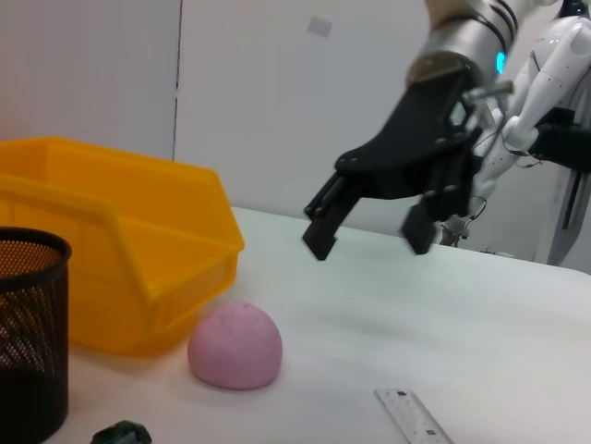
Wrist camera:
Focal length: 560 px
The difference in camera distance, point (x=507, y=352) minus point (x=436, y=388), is 70 mm.
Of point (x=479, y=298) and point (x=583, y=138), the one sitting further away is point (x=583, y=138).
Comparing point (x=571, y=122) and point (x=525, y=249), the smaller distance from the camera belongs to point (x=571, y=122).
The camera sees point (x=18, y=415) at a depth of 306 mm.
